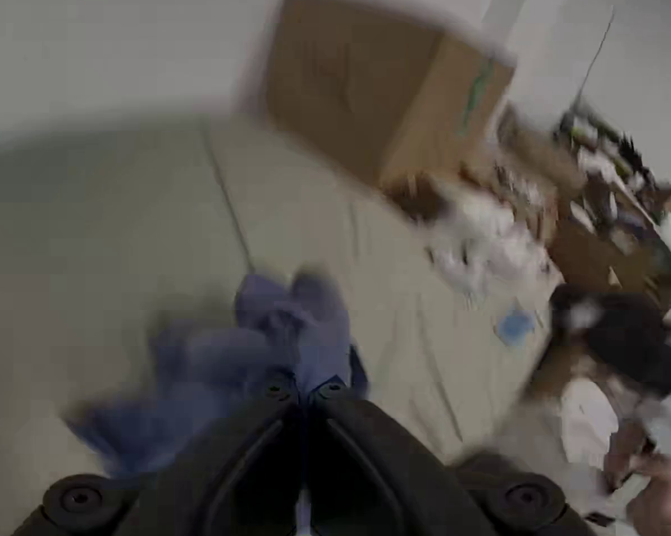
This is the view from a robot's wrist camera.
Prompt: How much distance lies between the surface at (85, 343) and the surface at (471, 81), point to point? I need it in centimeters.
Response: The distance of the surface at (85, 343) from the surface at (471, 81) is about 100.4 cm.

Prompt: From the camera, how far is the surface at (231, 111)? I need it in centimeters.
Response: The surface at (231, 111) sits 76.9 cm from the camera.

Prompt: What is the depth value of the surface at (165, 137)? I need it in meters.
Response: The surface at (165, 137) appears at a camera distance of 0.605 m.

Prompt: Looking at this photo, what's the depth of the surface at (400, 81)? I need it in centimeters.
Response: The depth of the surface at (400, 81) is 62.6 cm.

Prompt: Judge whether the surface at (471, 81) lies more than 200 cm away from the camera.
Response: nope

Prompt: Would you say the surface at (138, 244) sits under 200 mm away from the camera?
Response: nope

